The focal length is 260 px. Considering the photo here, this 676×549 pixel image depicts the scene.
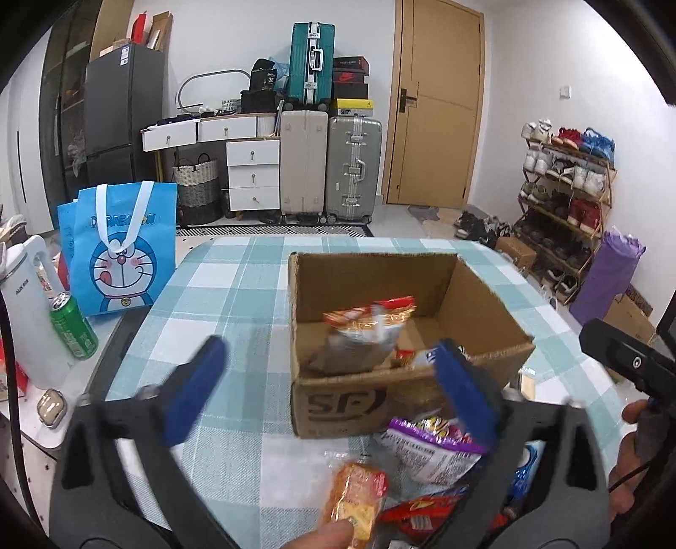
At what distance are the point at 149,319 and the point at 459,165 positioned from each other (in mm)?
3019

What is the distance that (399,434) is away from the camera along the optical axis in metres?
0.15

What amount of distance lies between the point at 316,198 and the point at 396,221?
0.74m

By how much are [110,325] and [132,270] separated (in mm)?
136

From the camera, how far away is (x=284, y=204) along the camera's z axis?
72.79 inches

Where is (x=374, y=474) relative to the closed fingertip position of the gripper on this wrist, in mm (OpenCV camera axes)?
(34, 125, 19)

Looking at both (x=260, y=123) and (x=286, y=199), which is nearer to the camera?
(x=260, y=123)

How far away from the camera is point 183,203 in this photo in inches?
67.93

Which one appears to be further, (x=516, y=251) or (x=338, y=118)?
(x=338, y=118)

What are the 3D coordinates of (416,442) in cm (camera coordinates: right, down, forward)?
(5.9, 12.2, 14.2)

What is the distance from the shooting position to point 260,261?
1.570 ft

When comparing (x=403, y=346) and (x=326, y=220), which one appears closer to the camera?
(x=403, y=346)

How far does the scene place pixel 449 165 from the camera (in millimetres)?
2485

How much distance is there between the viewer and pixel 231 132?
152.1 centimetres

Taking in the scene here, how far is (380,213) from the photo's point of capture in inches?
89.92

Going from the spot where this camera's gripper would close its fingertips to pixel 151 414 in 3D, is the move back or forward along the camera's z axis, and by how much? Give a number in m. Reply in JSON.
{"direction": "back", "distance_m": 0.080}

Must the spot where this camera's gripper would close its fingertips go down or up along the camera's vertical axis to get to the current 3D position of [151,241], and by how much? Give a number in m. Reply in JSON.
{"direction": "up", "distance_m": 0.081}

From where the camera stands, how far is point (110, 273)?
1.210 ft

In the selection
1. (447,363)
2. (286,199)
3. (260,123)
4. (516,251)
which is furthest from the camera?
(286,199)

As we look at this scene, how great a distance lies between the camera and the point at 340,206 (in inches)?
74.05

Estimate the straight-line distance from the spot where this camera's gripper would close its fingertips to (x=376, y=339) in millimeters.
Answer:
81

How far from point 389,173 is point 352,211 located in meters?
0.87

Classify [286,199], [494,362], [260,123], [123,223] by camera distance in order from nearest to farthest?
1. [494,362]
2. [123,223]
3. [260,123]
4. [286,199]

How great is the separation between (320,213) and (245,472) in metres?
1.84

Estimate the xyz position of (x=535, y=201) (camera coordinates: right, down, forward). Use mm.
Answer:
(1480, -460, 1404)

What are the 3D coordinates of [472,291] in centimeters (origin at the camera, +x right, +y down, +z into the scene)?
(16.0, 3.0, 26.2)

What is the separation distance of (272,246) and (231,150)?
1.41m
